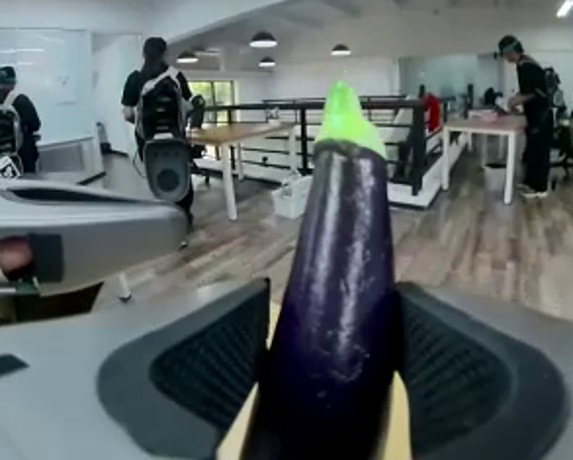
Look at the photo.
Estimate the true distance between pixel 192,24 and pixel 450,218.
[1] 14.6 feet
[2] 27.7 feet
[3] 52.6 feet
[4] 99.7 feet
1

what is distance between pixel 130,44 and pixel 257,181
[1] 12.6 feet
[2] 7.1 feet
1

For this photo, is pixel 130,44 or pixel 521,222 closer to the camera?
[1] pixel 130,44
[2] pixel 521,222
2

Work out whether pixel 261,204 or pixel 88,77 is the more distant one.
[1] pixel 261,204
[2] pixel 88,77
2

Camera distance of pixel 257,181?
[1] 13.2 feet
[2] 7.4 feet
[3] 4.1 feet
1

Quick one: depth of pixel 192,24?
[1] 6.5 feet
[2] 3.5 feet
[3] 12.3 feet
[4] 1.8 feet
3

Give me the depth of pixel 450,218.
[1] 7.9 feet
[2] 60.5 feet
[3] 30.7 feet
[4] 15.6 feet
1

